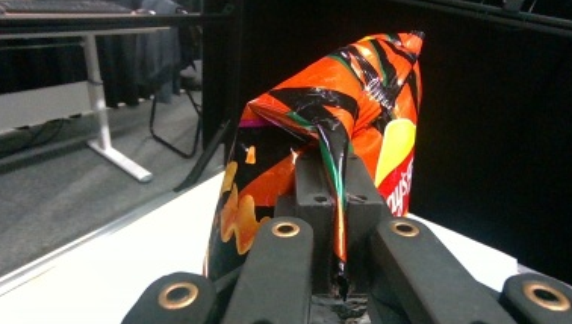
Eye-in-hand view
Estimate how far from the lens the spot at pixel (2, 127) is. Measure in feet. A rough figure will do. Leave out the unit. Answer: 5
Tell me the distance between the camera and the spot at pixel (114, 62). Measure in feet. A rough figure will do. Leave out the unit. Answer: 7
Range to the spot at pixel (14, 117)? Measure in feet. A rough figure will do. Leave out the unit. Answer: 5
